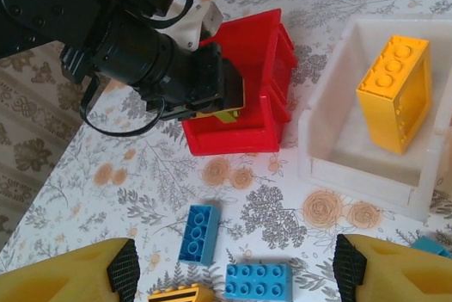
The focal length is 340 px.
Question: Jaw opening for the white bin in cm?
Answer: approx. 12.0 cm

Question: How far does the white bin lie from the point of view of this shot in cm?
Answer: approx. 36.9 cm

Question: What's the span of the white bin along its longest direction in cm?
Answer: approx. 18.3 cm

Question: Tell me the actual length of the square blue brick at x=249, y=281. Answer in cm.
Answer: approx. 6.3 cm

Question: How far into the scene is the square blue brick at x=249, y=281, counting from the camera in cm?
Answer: approx. 32.1 cm

